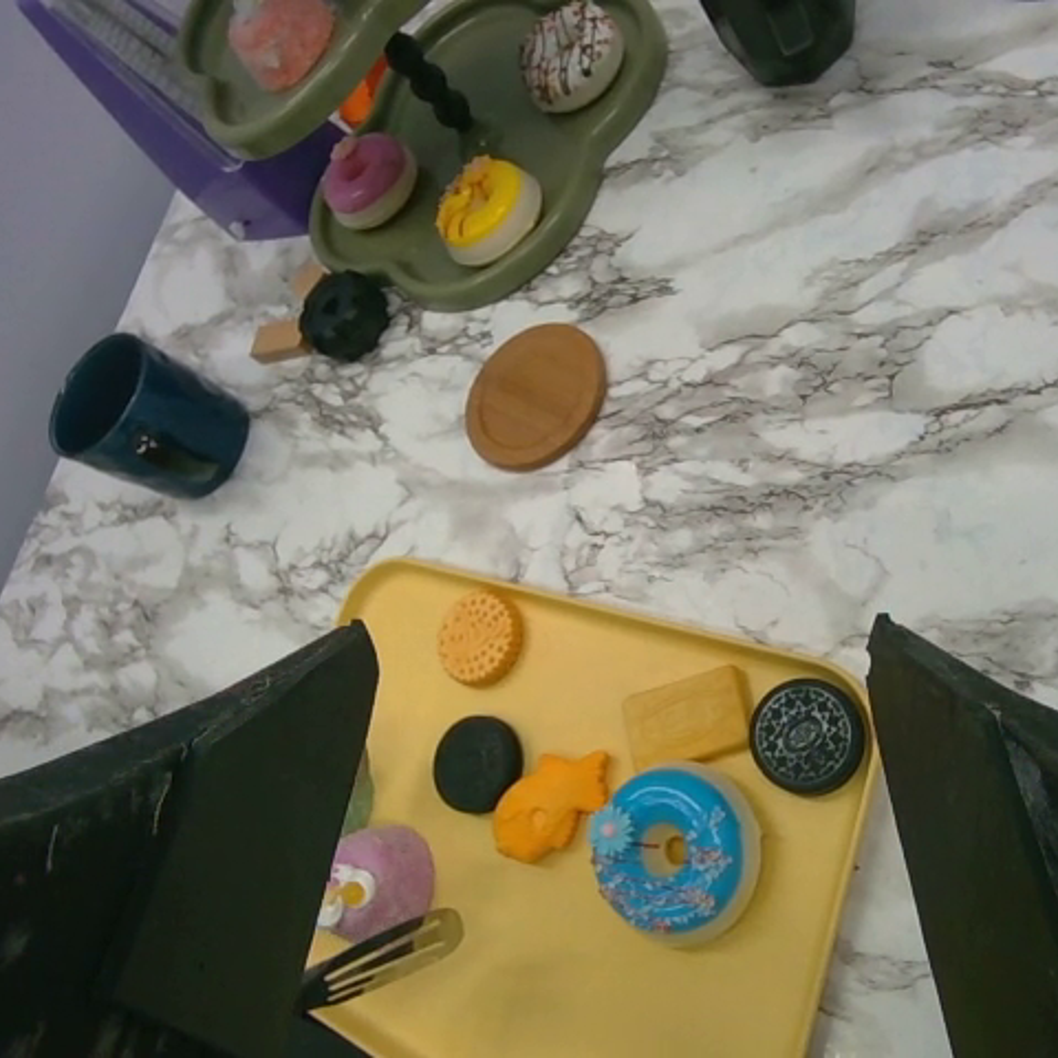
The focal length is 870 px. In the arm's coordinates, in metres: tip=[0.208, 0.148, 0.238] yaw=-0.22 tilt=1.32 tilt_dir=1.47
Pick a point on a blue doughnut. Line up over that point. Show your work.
Blue doughnut: at (688, 902)
Going straight down, the gripper lands at: (896, 797)
Offset right in the picture ≈ -0.075 m
Offset up in the picture ≈ -0.037 m
Picture right, in the arm's axes = (cos(yaw), sin(yaw)) = (cos(-0.22), sin(-0.22)) = (0.976, -0.218)
Picture up, in the arm's axes = (-sin(yaw), cos(yaw)) = (0.218, 0.976)
Move = offset right × picture right + offset up × picture up = -0.075 × (0.976, -0.218) + (-0.037) × (0.218, 0.976) = (-0.081, -0.020) m
New position = tip + move = (0.208, 0.148) + (-0.081, -0.020) = (0.127, 0.128) m
Distance to move = √((-0.081)² + (-0.020)²) = 0.083 m
Already lined up (within 0.02 m)? 0.083 ≥ 0.02, so no
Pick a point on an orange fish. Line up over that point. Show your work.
Orange fish: at (538, 814)
Going straight down, the gripper lands at: (896, 797)
Offset right in the picture ≈ -0.153 m
Offset up in the picture ≈ 0.001 m
Picture right, in the arm's axes = (cos(yaw), sin(yaw)) = (cos(-0.22), sin(-0.22)) = (0.976, -0.218)
Picture up, in the arm's axes = (-sin(yaw), cos(yaw)) = (0.218, 0.976)
Move = offset right × picture right + offset up × picture up = -0.153 × (0.976, -0.218) + 0.001 × (0.218, 0.976) = (-0.149, 0.034) m
New position = tip + move = (0.208, 0.148) + (-0.149, 0.034) = (0.059, 0.182) m
Distance to move = √((-0.149)² + 0.034²) = 0.153 m
Already lined up (within 0.02 m)? 0.153 ≥ 0.02, so no
